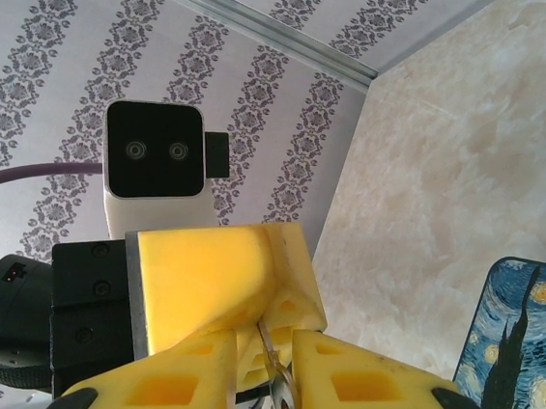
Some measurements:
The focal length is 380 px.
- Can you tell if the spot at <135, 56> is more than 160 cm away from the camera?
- No.
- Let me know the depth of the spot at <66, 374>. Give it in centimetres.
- ~13.0 cm.
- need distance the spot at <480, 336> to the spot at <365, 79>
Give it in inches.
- ~26.3 in.
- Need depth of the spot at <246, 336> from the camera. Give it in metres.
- ~0.094 m.
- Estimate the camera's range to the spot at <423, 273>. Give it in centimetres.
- ~42.5 cm.
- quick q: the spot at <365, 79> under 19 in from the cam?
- No.
